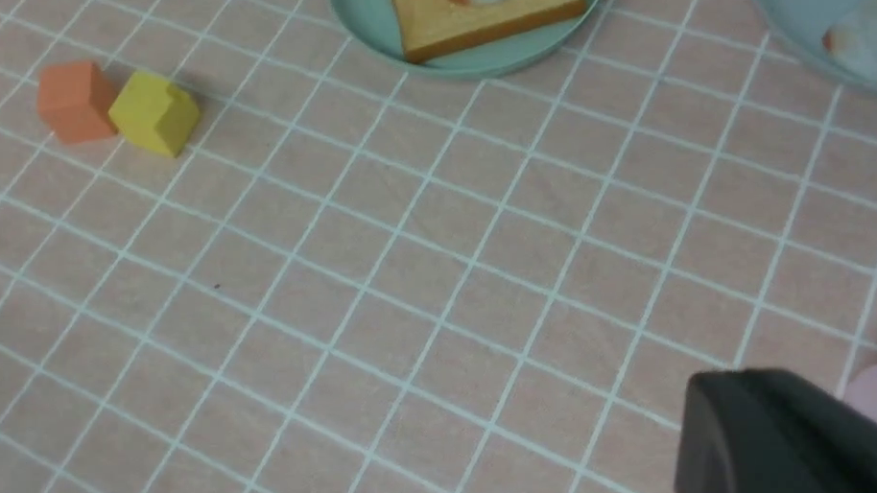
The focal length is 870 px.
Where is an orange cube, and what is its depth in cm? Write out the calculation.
Position in the image: (78, 93)
Edge pixels: (77, 61), (77, 142)
Apparent span = 142 - 61 = 81 px
Real span ≈ 5.2 cm
Depth = focal length * real span / apparent span = 870 * 5.2 / 81 = 55.9 cm
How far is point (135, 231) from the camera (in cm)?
52.4
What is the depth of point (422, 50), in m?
0.540
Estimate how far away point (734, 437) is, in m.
0.093
